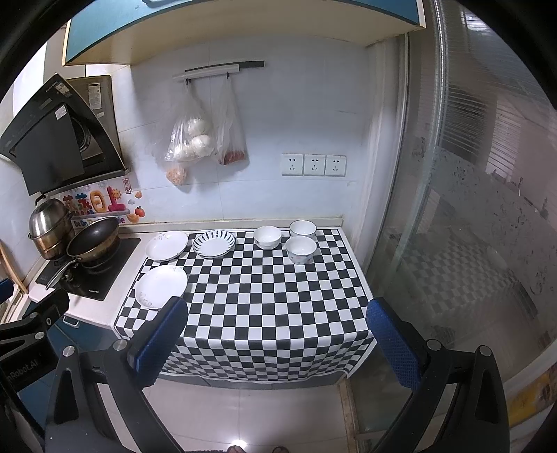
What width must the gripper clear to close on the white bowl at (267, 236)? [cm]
about 12 centimetres
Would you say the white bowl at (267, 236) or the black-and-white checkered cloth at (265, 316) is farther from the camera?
the white bowl
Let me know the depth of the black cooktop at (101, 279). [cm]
about 68 centimetres
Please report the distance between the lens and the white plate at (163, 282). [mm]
about 699 millimetres
